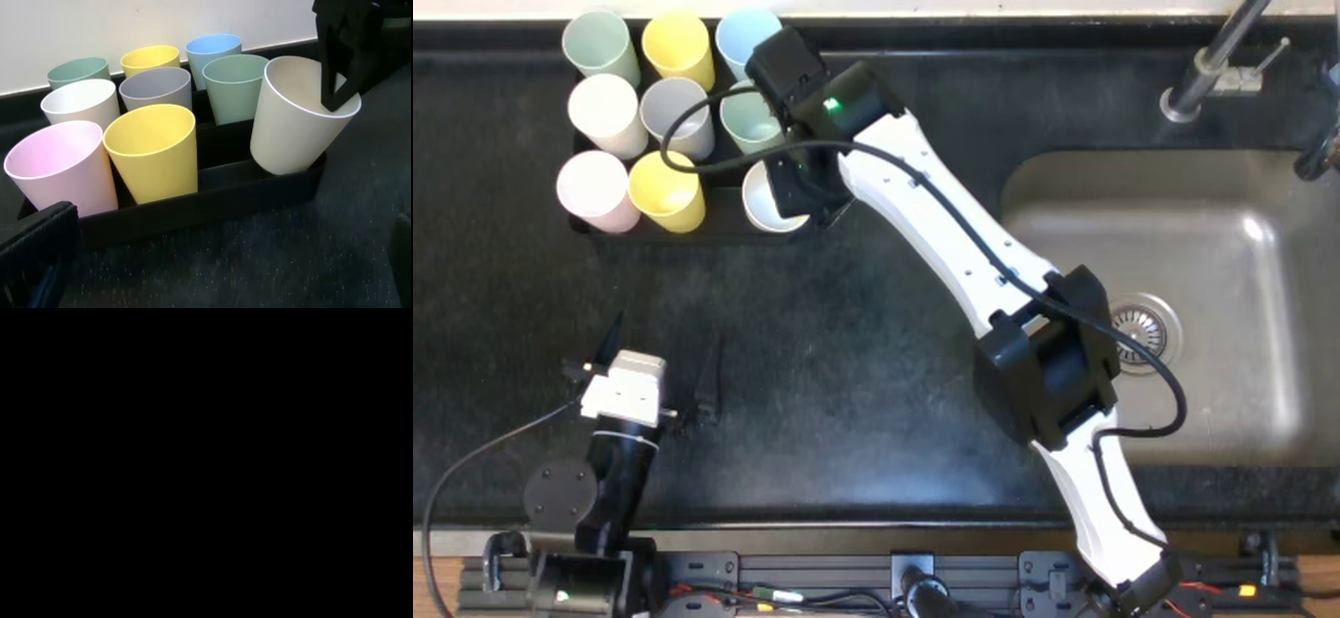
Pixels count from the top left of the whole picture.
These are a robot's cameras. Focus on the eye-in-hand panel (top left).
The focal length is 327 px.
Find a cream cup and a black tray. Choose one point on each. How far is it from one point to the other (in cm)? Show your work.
Cream cup: pixel (294, 117), depth ~ 24.0 cm
Black tray: pixel (204, 202), depth ~ 28.0 cm
Offset across the image ~ 9.9 cm
Depth offset = 28.0 - 24.0 = 4.0 cm
Total distance = sqrt(offset across the image**2 + depth offset**2) = sqrt(9.9**2 + 4.0**2) = 10.7 cm
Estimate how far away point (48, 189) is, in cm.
25.2
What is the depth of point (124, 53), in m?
0.508
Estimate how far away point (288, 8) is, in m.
0.509
